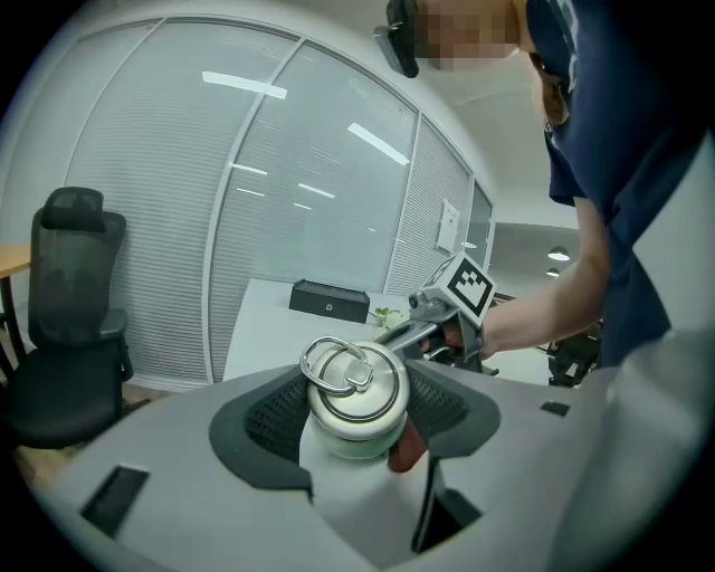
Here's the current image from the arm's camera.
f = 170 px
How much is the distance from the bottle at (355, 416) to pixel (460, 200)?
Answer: 216.3 centimeters
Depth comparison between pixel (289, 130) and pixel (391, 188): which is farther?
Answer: pixel (391, 188)
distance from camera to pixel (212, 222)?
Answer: 62.1 centimeters
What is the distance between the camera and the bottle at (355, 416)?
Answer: 6.6 centimeters
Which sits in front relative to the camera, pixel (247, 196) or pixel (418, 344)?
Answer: pixel (418, 344)
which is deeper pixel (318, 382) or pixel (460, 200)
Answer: pixel (460, 200)
